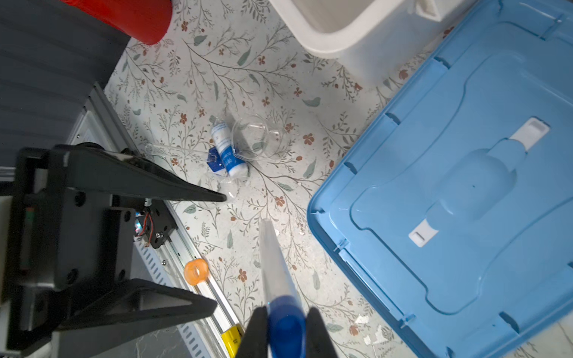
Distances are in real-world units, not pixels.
I'm wondering how far pixel column 213, row 47 is from pixel column 242, row 144.
Answer: About 17.7 cm apart.
If I drew a straight line from pixel column 86, row 251 to pixel column 480, row 84, how long would it be?
Answer: Best guess: 37.3 cm.
How far is pixel column 253, row 92 located from pixel column 454, row 179?
Answer: I'd say 30.1 cm.
For this image, determine the depth of pixel column 454, row 179.
Answer: Somewhere near 27.7 cm.
Along the viewing direction, how far away is pixel column 511, row 177?
Answer: It's roughly 25.5 cm from the lens.
Estimate the distance between the camera and pixel column 242, row 144.
Answer: Close to 41.0 cm.
Which is closer to where the photo was taken from, pixel column 86, row 251 or pixel column 253, row 92?
Answer: Looks like pixel column 86, row 251.
which is deeper pixel column 213, row 47 or pixel column 480, row 84
Answer: Probably pixel column 213, row 47.
